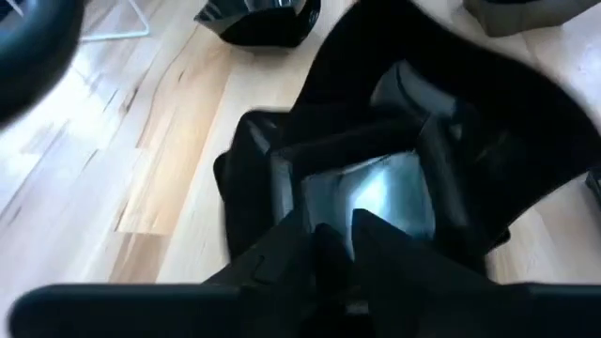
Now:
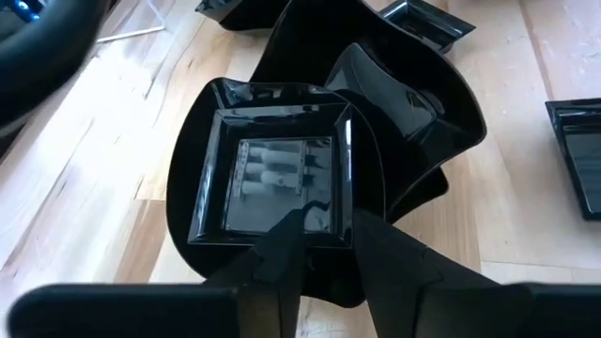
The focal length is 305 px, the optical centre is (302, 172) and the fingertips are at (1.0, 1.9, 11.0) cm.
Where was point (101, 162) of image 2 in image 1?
[70, 184]
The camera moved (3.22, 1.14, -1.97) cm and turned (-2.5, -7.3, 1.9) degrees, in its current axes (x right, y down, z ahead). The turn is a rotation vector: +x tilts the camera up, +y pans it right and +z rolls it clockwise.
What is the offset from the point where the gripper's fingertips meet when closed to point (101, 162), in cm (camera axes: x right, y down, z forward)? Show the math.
Match in image 1: (70, 184)
Lens distortion: small
With the camera's turn undone = (70, 184) rotated by (2.5, 7.3, -1.9) degrees = (127, 177)
Shift in x = 127 - 101 = 26 px
Pixels from centre = 127 - 302 = -175 px
Depth = (focal length * move right - pixels from centre * move ahead) / shift = (305 * 3.22 - (-175) * (-1.97)) / 26 = (982.1 - 344.75) / 26 = 637.35 / 26 = 24.5 cm
Right of the camera: about -16.3 cm
Down from the camera: about -0.8 cm
Offset = (right, down, depth) - fingertips = (-16.3, -0.8, 24.5) - (1.0, 1.9, 11.0) = (-17.3, -2.7, 13.5) cm
Between the fingers? no
